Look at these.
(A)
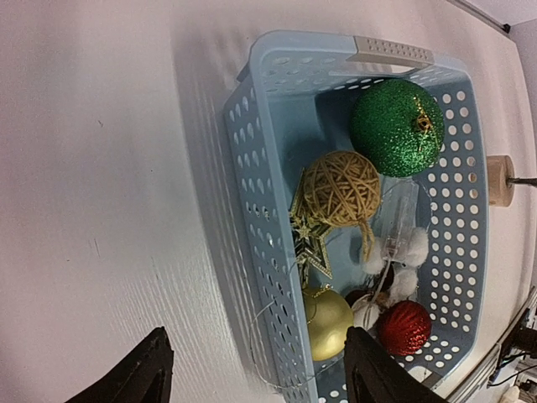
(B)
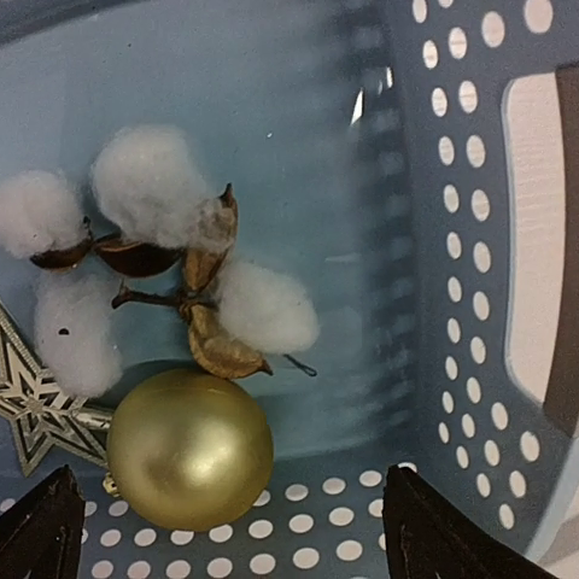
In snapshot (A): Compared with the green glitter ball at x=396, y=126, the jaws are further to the left in the image.
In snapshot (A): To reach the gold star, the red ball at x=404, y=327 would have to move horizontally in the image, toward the left.
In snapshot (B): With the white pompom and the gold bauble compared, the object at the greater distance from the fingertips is the white pompom.
